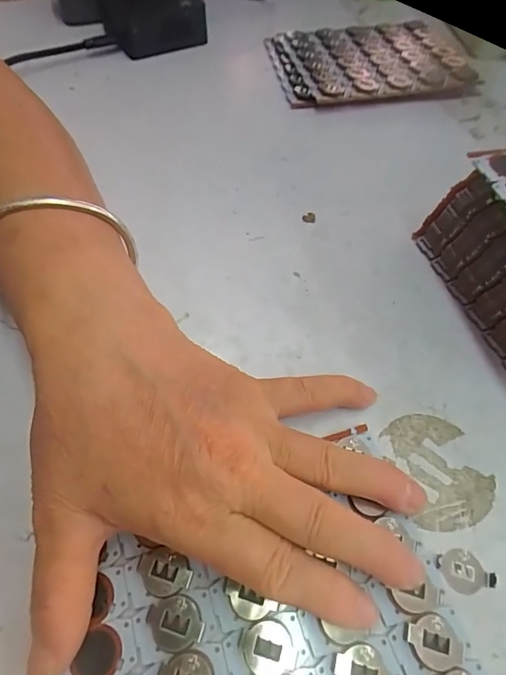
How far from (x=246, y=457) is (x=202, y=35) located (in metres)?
0.354

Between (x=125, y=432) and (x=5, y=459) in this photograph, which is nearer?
(x=125, y=432)

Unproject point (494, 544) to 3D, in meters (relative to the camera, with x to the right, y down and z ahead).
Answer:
(0.103, 0.088, 0.180)

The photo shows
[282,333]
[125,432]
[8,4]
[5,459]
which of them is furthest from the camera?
[8,4]

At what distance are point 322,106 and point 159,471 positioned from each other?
31.7 cm

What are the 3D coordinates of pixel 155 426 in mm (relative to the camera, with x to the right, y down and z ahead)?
(-35, 32, 152)

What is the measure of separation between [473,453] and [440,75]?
0.336 meters

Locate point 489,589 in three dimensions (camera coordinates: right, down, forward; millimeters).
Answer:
(96, 103, 172)

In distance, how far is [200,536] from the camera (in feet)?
0.477

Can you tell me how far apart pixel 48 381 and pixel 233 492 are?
0.078 meters

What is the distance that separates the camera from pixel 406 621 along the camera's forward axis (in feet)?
0.534

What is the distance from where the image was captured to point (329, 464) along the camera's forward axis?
0.562 ft

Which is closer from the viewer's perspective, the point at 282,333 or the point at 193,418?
the point at 193,418

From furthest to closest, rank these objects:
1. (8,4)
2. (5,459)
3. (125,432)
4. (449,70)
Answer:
(8,4)
(449,70)
(5,459)
(125,432)

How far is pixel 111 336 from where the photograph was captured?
158 mm

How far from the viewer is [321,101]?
0.339 metres

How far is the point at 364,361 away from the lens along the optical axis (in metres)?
0.228

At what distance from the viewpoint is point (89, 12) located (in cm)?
37.0

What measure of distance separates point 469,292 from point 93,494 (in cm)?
21.6

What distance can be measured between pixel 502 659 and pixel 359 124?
0.345m

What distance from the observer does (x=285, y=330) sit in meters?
0.230

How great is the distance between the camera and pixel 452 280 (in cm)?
24.9
